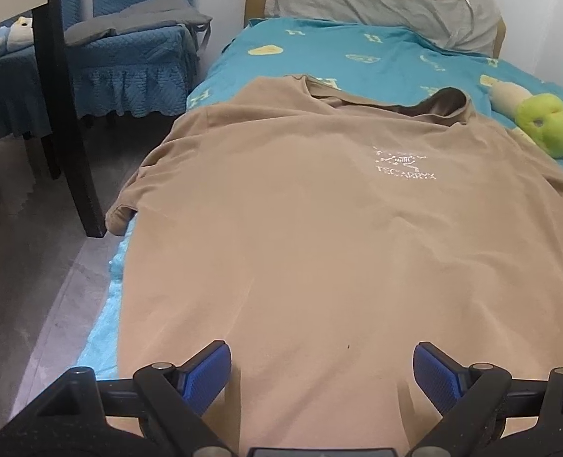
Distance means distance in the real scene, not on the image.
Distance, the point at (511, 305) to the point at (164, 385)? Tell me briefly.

Looks like 23.1 cm.

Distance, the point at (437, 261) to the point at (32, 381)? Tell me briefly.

Looks like 74.5 cm.

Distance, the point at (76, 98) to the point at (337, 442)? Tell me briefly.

Looks like 104.1 cm.

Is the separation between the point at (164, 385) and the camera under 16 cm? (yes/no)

Yes

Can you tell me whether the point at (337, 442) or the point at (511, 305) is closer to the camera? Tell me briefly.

the point at (337, 442)

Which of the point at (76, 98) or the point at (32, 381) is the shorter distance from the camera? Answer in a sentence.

The point at (32, 381) is closer.

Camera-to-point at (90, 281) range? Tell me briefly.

Depth: 77.5 cm.

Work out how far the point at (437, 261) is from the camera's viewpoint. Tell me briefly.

Looks like 24.8 cm.

